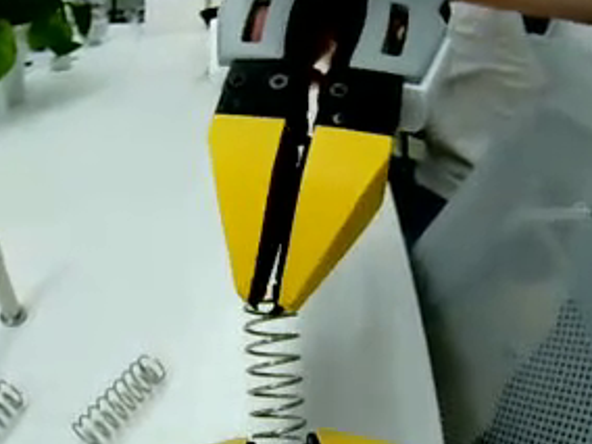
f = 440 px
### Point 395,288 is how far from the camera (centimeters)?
28.3 cm.

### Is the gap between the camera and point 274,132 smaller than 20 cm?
Yes.

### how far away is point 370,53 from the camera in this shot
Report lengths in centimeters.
12.5 cm.

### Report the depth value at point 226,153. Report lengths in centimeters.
11.8 cm.

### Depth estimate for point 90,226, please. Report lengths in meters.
0.310 m.

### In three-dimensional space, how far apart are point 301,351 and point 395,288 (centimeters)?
8.6 cm.

